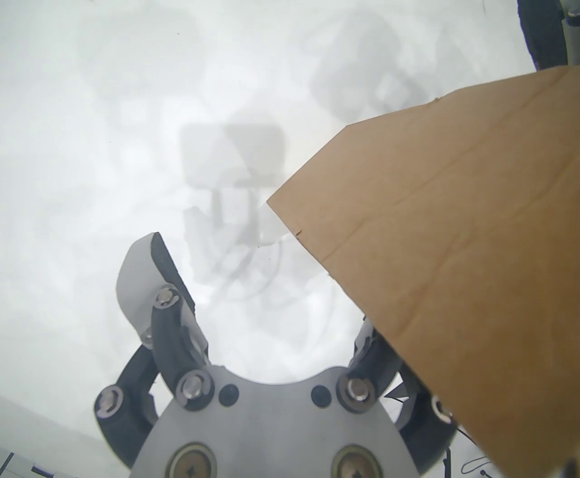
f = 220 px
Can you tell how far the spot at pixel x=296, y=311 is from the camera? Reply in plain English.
20 centimeters.
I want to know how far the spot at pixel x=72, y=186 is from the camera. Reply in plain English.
13 centimeters from the camera.
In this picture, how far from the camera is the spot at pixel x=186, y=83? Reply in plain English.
Maybe 13 centimeters.
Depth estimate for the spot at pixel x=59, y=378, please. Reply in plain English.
I'd estimate 18 centimeters.
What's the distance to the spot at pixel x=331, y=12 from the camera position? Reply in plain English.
About 13 centimeters from the camera.
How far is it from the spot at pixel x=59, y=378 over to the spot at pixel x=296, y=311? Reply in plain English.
It comes to 23 centimeters.
